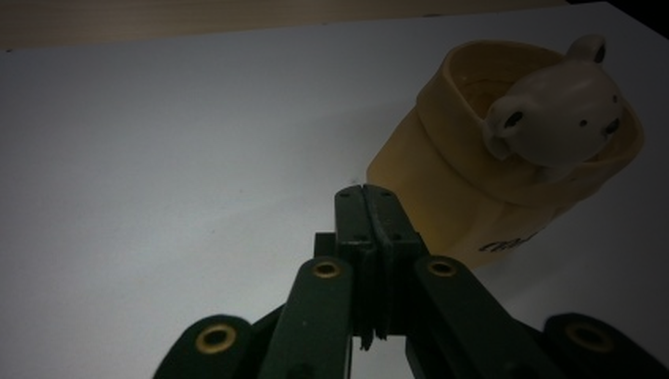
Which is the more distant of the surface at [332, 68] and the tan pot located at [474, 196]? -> The farther one is the surface at [332, 68].
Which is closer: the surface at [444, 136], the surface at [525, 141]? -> The surface at [525, 141].
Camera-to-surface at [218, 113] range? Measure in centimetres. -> The surface at [218, 113] sits about 19.8 centimeters away.
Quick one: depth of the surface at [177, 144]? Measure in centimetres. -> The surface at [177, 144] sits about 17.7 centimeters away.
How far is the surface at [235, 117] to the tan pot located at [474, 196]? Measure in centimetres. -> Just about 13.9 centimeters.
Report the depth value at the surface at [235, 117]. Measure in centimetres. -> Roughly 19.8 centimeters.
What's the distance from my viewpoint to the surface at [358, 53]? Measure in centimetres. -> Around 26.7 centimeters.
